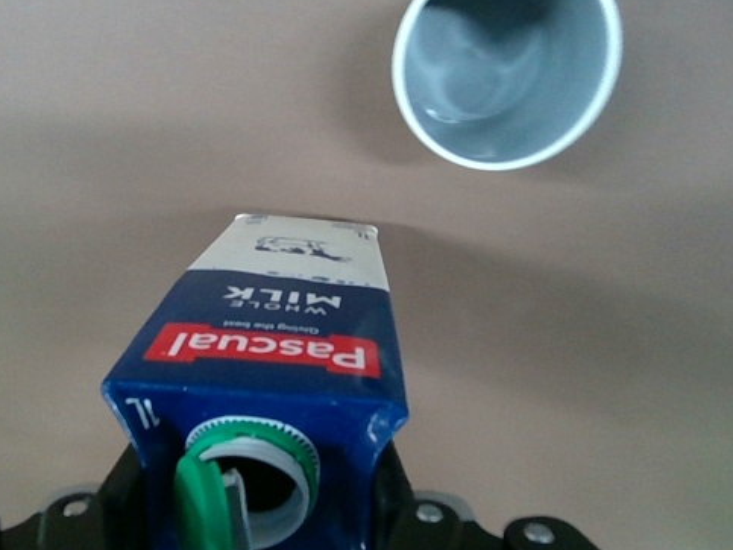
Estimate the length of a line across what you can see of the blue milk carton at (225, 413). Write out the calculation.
True size ≈ 6.1 cm
Opposite edges: (120, 419), (405, 405)
Apparent size = √((405 - 120)² + (419 - 405)²) = 285 px
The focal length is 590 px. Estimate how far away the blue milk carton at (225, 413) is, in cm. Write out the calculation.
Distance = focal length · true size / apparent size = 590 · 6.1 / 285 = 12.6 cm
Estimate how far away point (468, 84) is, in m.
0.312
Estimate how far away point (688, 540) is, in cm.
40.0
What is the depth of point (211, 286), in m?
0.181
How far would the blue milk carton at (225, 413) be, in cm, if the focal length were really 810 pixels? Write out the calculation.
Distance = focal length · true size / apparent size = 810 · 6.1 / 285 = 17.3 cm
